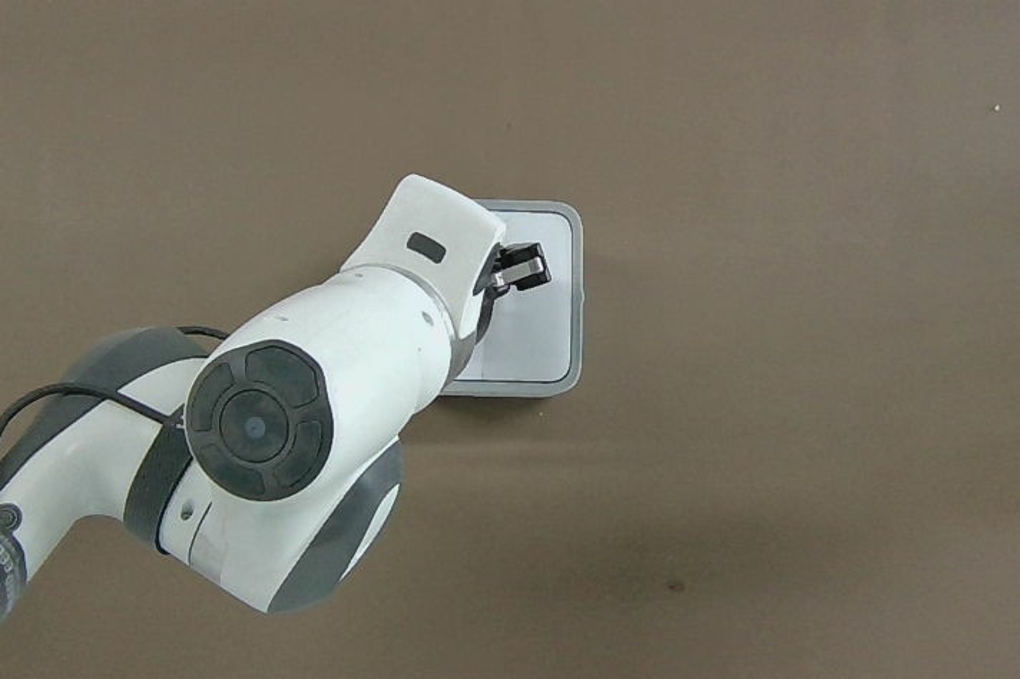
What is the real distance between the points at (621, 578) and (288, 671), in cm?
29.5
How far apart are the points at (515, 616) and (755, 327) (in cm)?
33.3
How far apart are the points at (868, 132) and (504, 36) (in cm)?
34.8
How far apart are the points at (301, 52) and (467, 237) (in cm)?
45.8
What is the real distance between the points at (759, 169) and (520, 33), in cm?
25.6
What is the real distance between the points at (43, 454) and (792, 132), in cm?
69.0
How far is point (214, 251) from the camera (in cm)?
88.8
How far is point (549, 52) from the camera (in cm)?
91.9
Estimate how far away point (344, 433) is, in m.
0.432
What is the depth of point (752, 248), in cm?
89.2
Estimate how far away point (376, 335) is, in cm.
46.4
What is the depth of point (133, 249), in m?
0.884
